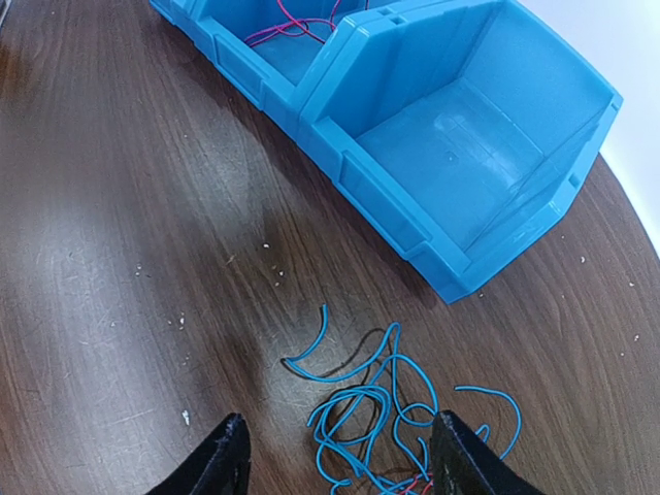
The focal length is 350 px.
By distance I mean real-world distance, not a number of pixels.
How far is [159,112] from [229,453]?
27.8 cm

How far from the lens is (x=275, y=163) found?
0.259 meters

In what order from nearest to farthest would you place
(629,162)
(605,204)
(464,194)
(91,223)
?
(91,223) < (464,194) < (605,204) < (629,162)

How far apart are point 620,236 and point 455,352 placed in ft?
0.876

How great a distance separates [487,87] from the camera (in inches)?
12.56

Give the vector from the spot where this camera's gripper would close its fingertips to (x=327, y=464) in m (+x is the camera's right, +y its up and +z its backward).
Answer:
(-0.006, -0.081, -0.096)

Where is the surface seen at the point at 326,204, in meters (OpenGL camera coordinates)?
(-0.006, 0.030, -0.253)

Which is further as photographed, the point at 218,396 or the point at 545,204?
the point at 218,396

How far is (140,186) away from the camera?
233 mm

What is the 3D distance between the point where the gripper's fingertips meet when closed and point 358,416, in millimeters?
123

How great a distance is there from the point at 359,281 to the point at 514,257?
0.105 meters

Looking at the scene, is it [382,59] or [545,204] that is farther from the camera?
[382,59]

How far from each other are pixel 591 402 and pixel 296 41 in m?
0.444

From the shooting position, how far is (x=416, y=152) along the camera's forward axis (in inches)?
11.14

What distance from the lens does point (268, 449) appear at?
0.186m

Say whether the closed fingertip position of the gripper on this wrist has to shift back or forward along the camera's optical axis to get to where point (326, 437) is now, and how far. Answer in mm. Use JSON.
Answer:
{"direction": "forward", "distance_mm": 100}

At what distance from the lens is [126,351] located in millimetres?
190

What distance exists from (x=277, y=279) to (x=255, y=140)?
0.375ft

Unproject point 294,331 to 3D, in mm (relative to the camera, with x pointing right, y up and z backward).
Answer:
(-26, -54, -216)

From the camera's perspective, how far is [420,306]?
0.237 metres

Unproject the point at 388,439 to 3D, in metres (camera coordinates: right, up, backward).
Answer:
(0.034, -0.125, -0.199)

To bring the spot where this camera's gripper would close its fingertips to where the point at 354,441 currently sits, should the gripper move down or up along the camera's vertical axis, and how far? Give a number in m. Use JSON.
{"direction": "down", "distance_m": 0.068}

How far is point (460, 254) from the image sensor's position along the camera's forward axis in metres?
0.194

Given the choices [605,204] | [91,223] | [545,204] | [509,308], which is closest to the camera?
[545,204]

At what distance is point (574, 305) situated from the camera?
26.1cm

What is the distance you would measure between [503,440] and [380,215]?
18.8 centimetres
